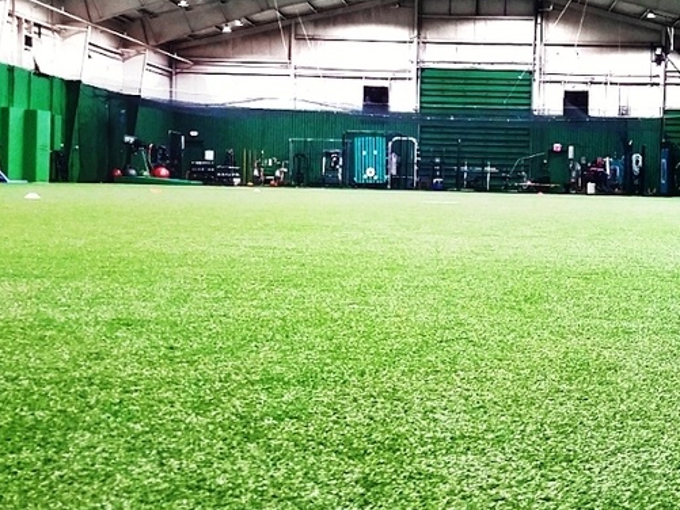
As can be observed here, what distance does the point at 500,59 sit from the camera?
3021 cm

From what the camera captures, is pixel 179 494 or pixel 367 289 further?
pixel 367 289

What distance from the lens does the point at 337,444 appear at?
126cm

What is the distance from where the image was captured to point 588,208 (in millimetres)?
12346

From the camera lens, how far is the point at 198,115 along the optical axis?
106 ft

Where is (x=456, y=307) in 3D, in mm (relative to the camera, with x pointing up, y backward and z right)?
(-151, -2564, 347)

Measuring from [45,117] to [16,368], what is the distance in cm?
2453

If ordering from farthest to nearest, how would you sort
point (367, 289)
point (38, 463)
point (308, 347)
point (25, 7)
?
point (25, 7) > point (367, 289) > point (308, 347) > point (38, 463)

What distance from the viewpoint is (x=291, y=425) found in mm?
1369

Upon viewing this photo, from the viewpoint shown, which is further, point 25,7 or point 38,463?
point 25,7

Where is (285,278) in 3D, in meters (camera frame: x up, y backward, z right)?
(-0.08, -3.23, -0.18)

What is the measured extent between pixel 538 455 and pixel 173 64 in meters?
32.7

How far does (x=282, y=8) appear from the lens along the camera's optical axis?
2965 cm

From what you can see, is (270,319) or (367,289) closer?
(270,319)

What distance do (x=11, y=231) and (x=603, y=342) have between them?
168 inches

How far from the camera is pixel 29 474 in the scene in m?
1.17

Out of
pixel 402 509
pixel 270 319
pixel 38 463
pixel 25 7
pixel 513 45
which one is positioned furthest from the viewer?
pixel 513 45

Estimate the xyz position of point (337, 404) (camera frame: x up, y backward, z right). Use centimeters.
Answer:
(-24, -147, 0)

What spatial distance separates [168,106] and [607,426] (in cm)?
3147

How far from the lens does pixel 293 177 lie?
103ft

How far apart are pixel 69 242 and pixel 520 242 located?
2500 mm

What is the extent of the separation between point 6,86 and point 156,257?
70.6 feet

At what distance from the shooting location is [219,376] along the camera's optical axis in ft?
5.57
